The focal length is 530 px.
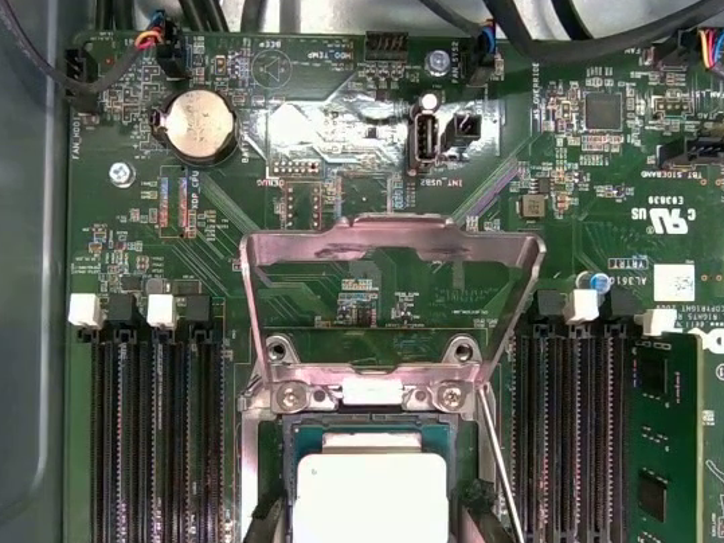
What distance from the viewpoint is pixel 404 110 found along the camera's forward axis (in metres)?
0.167

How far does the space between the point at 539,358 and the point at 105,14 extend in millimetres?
179

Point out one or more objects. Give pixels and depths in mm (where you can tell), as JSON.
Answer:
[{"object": "motherboard", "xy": [316, 163], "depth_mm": 164}, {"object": "socket", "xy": [270, 446], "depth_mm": 157}, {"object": "cpu", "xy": [371, 519], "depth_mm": 146}, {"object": "cover plate", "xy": [392, 238]}]

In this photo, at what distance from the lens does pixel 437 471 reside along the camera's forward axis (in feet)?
0.497

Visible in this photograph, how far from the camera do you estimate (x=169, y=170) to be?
0.526 ft

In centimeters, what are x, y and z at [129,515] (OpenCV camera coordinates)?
(-6.9, 7.2, 15.2)

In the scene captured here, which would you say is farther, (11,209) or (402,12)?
(402,12)

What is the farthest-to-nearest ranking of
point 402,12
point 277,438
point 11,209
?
point 402,12
point 277,438
point 11,209

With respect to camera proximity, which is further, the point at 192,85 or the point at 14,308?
the point at 192,85

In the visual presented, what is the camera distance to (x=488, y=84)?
0.555 ft

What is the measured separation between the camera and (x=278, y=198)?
0.533 feet

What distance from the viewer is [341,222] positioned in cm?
15.4

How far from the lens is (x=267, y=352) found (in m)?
0.156

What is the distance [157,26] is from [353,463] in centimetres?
13.2

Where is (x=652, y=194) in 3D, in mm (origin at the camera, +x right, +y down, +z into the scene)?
(91, -24, 171)

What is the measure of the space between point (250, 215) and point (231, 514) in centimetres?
9.0

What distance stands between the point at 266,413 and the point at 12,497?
0.228ft

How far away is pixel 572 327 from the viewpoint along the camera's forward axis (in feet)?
0.519
